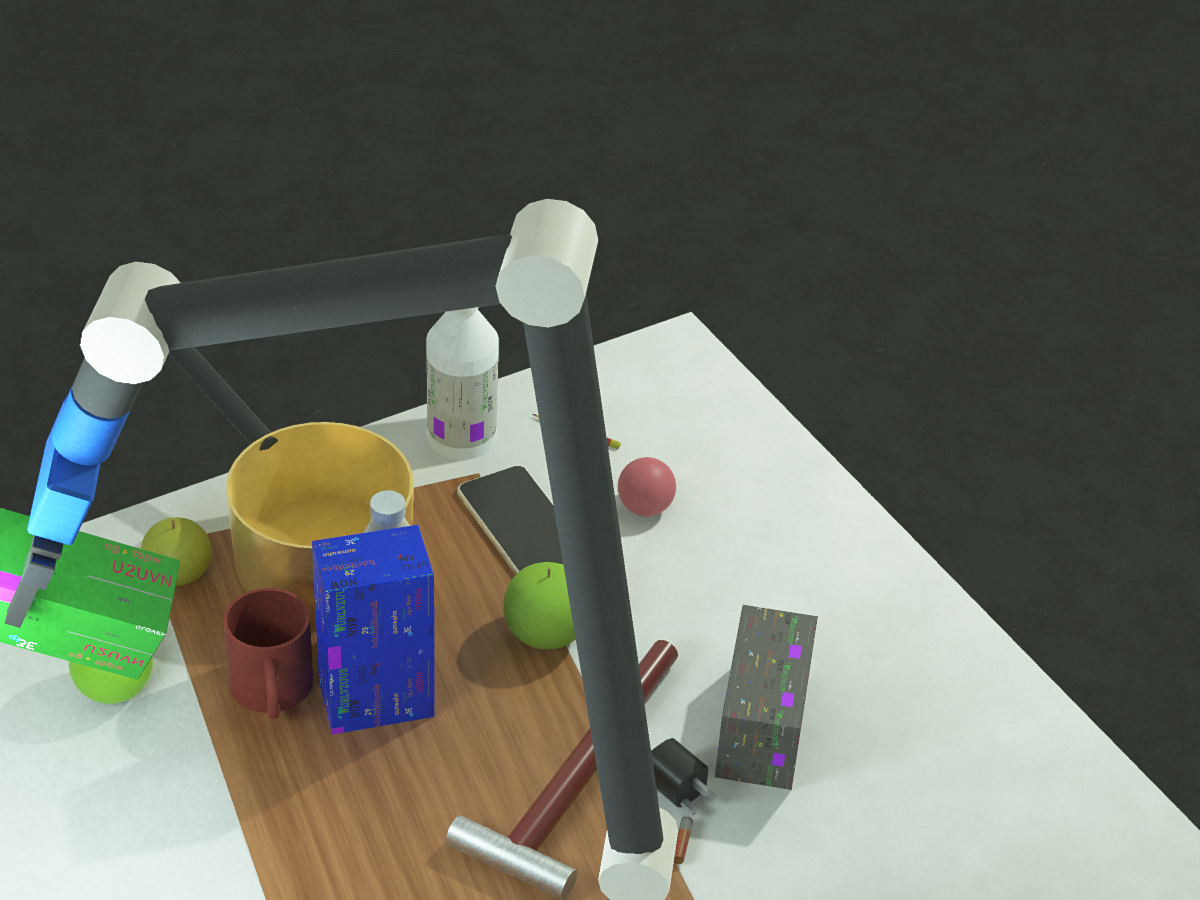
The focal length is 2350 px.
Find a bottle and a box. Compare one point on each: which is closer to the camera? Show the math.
Bottle: pixel (462, 385), depth ~ 225.2 cm
Box: pixel (375, 628), depth ~ 196.8 cm
Compare the depths: 196.8 < 225.2
Answer: box
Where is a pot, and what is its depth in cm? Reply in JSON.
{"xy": [296, 487], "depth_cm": 224.3}
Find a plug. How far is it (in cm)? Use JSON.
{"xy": [680, 775], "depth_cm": 197.6}
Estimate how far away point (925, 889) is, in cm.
194.6
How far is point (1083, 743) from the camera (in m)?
2.07
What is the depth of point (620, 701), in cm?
163.5
